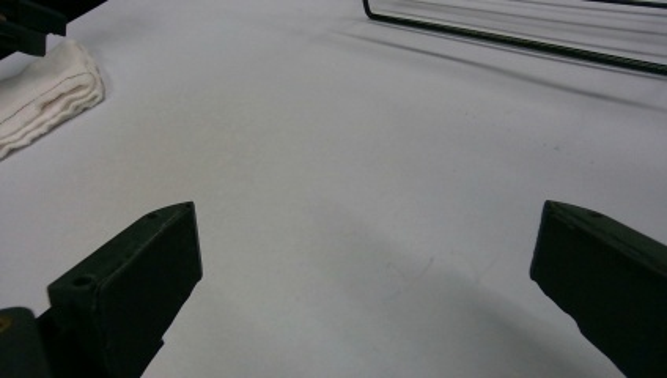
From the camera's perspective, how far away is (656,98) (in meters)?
0.158

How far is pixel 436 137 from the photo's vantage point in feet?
0.586

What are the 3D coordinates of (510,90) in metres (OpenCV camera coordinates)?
(0.097, -0.053, 0.185)

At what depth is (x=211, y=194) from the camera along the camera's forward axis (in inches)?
7.78

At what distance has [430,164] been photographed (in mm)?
169

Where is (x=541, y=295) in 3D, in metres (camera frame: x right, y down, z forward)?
(0.075, 0.038, 0.121)

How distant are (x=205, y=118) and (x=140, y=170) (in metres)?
0.056

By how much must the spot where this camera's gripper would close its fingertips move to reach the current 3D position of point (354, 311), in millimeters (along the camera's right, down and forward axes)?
(0, 42, 23)

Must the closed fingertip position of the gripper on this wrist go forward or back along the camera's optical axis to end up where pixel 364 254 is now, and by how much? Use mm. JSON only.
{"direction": "forward", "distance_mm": 37}

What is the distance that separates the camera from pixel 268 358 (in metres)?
0.133

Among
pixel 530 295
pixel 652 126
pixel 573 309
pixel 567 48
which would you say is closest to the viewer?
pixel 573 309

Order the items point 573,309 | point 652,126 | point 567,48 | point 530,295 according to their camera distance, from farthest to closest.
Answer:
point 567,48
point 652,126
point 530,295
point 573,309

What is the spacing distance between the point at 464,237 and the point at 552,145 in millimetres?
64

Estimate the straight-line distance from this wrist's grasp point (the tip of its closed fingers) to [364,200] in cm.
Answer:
5.4

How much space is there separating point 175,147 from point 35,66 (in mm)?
268

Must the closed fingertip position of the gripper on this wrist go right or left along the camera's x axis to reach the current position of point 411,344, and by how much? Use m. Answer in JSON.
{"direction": "right", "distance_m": 0.019}

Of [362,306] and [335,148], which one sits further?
[335,148]

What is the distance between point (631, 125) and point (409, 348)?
14.1 cm

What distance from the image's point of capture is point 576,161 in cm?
14.9

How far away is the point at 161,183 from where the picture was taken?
0.216 meters

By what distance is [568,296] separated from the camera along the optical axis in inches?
3.12

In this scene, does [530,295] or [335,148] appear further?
[335,148]

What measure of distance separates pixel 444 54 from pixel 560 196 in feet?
0.397

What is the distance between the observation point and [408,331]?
125mm

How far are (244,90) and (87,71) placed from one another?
0.180 m

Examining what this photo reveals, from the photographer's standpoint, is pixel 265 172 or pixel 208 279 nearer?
pixel 208 279

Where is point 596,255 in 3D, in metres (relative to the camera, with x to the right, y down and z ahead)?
(0.055, 0.014, 0.071)
